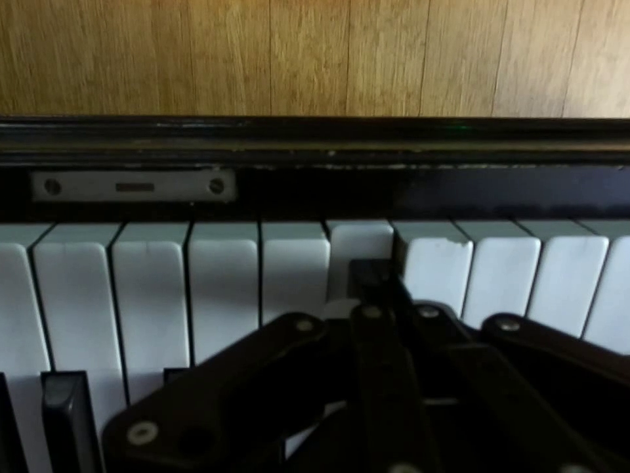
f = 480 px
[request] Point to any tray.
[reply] I don't see the tray anywhere in the frame.
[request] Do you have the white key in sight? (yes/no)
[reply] yes
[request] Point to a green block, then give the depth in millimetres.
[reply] I can't tell, because I don't see any green block.
